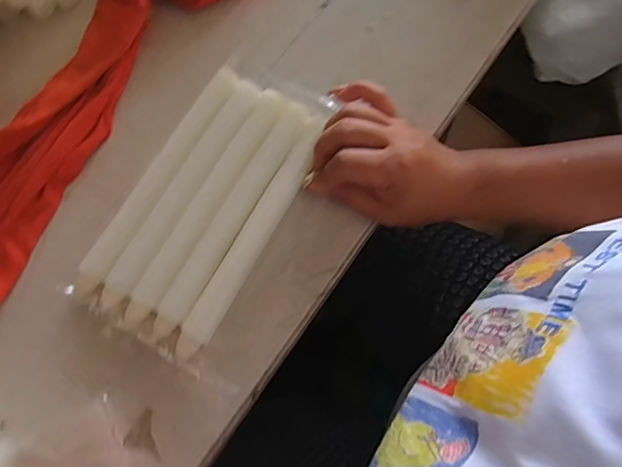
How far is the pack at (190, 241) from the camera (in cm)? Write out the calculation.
Opposite edges: (272, 76), (130, 334)
Physical size ≈ 22.7 cm
Apparent size = √((272 − 130)² + (334 − 76)²) = 294 px
Focal length ≈ 450 px
Depth = focal length × physical size ÷ apparent size = 450 × 22.7 ÷ 294 = 34.7 cm
